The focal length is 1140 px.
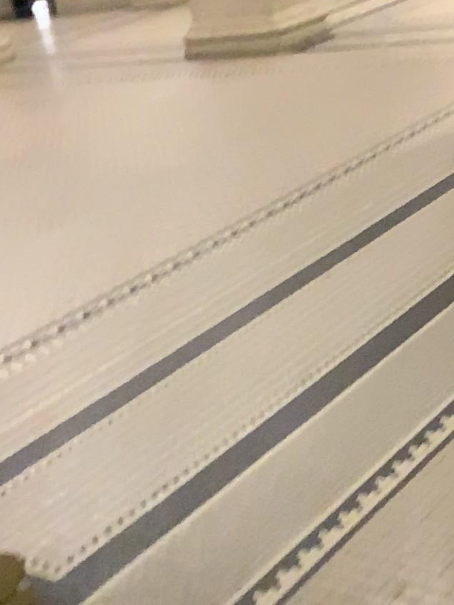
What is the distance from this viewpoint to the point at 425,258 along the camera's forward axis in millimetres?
4081

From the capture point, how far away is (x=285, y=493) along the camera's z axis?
272cm

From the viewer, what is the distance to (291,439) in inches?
117

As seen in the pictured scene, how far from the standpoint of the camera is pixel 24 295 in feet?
15.1

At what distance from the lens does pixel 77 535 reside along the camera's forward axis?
274 cm

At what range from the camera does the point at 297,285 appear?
408 centimetres

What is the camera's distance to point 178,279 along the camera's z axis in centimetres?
442
